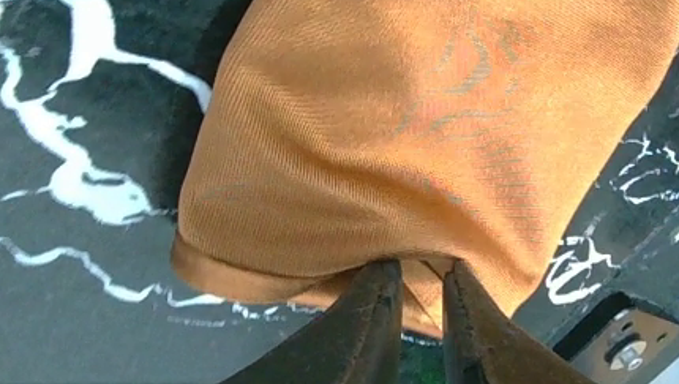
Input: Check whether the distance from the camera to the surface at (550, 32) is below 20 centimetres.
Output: yes
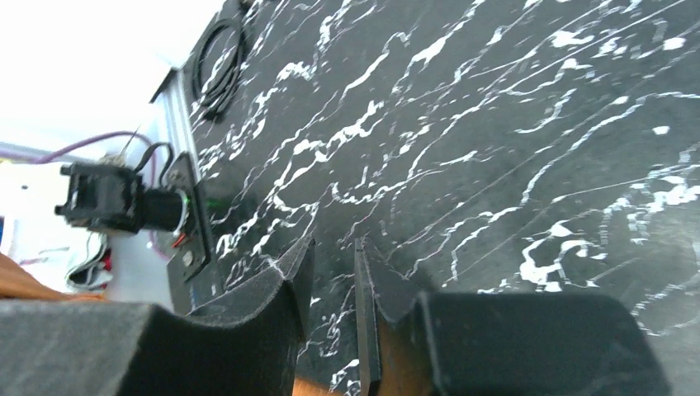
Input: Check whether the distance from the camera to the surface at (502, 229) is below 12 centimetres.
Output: no
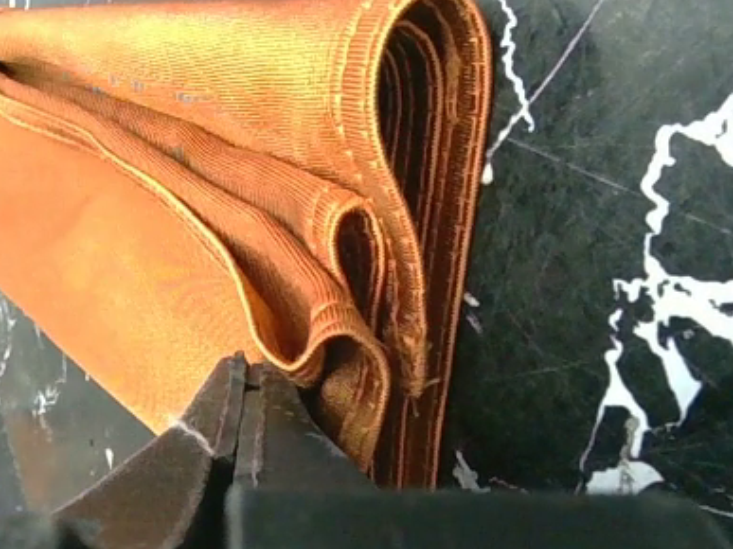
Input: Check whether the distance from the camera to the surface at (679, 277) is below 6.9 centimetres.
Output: no
